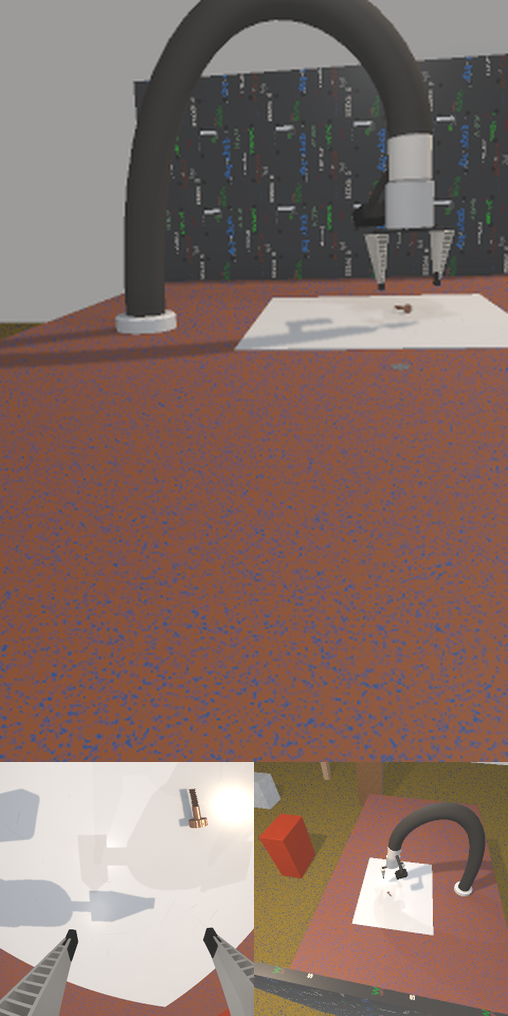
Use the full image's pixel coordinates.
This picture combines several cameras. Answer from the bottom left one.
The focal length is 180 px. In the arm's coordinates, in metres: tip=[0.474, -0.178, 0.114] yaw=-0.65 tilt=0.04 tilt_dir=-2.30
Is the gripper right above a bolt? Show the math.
Bolt: pixel (196, 813)
Going straight down, the gripper lands at: (138, 898)
Error right in the picture: about 0.040 m
Error up in the picture: about 0.077 m
Picture right, in the arm's axes = (cos(yaw), sin(yaw)) = (cos(-0.65), sin(-0.65)) = (0.796, -0.605)
Picture up, in the arm's axes = (-sin(yaw), cos(yaw)) = (0.605, 0.796)
Move = error right * picture right + error up * picture up = 0.040 * (0.796, -0.605) + 0.077 * (0.605, 0.796) = (0.078, 0.037) m
New position = tip + move = (0.474, -0.178) + (0.078, 0.037) = (0.552, -0.141) m
Distance to move = sqrt(0.078^2 + 0.037^2) = 0.086 m
Lined up (within 0.02 m)? 0.086 >= 0.02, so no
